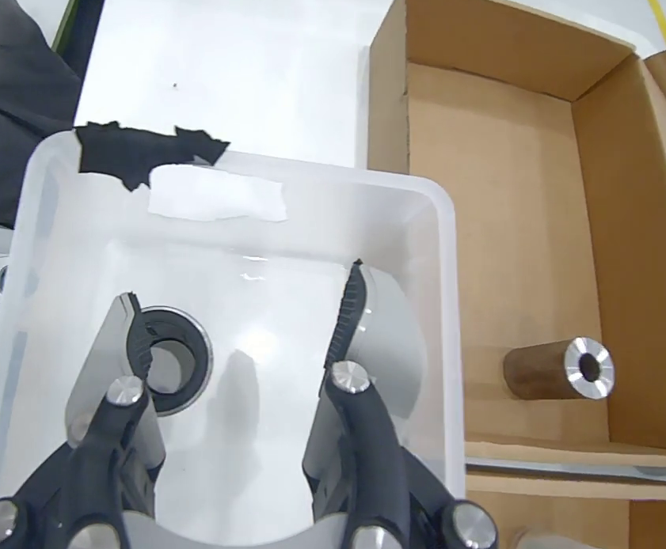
Q1. Find the distance between the metal cylinder at <559, 369> and the camera. [cm]
A1. 25.5 centimeters.

Q2. Depth estimate for the spot at pixel <345, 124>, please. [cm]
A2. 31.9 centimeters.

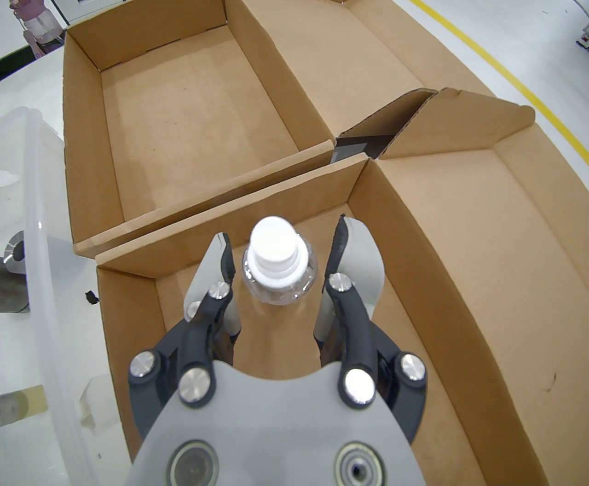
Q3. Find the distance between the spot at pixel <141, 12> and the camera. [cm]
A3. 26.0 centimeters.

Q4. Depth estimate for the spot at pixel <480, 40>, please. [cm]
A4. 123.6 centimeters.

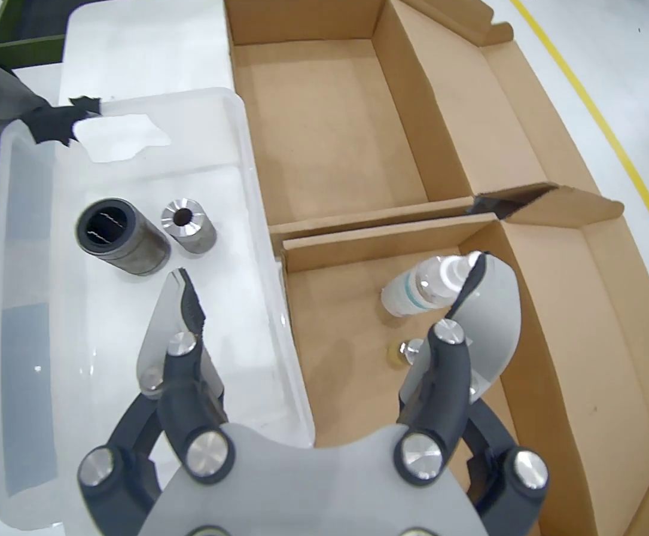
Q5. Find the distance between the white-capped bottle at <424, 286> and the camera. [cm]
A5. 21.5 centimeters.

Q6. Depth estimate for the cardboard box at <582, 324>, please. [cm]
A6. 28.3 centimeters.

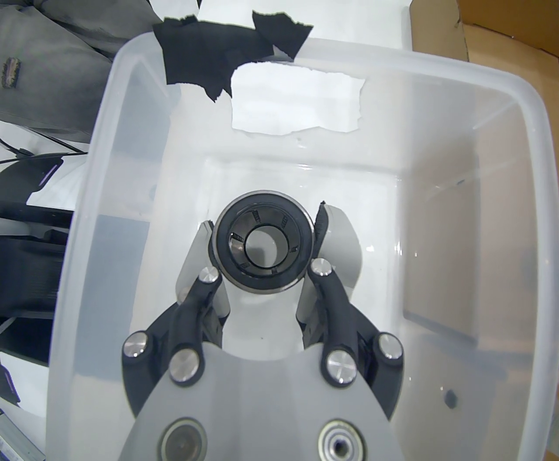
Q7. Find the distance between the spot at pixel <396, 53> and the camera. [cm]
A7. 8.3 centimeters.

Q8. Depth estimate for the spot at pixel <110, 215>, please. [cm]
A8. 8.7 centimeters.

